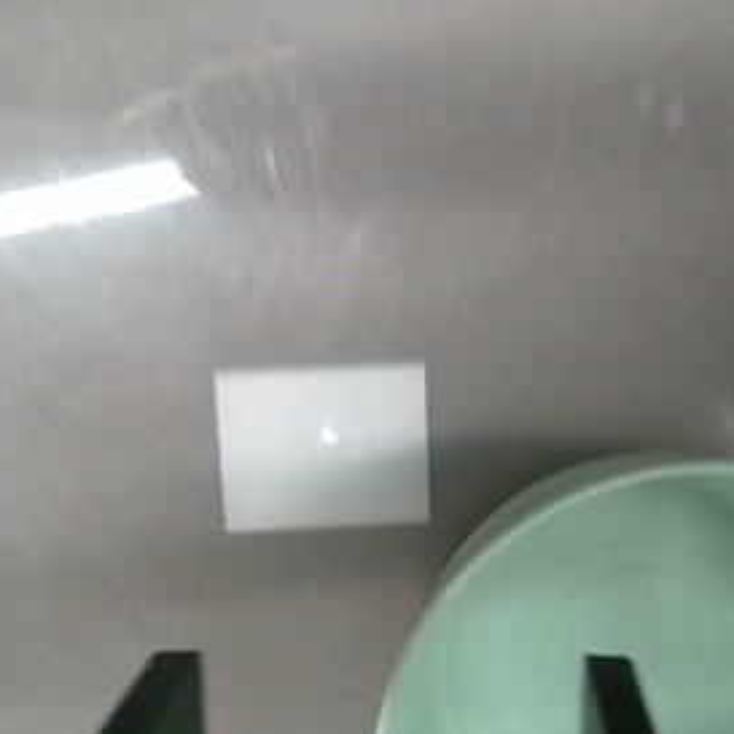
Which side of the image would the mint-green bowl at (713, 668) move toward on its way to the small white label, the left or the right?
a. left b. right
a
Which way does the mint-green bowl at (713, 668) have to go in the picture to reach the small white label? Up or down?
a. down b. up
b
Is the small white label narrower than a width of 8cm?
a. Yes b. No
a
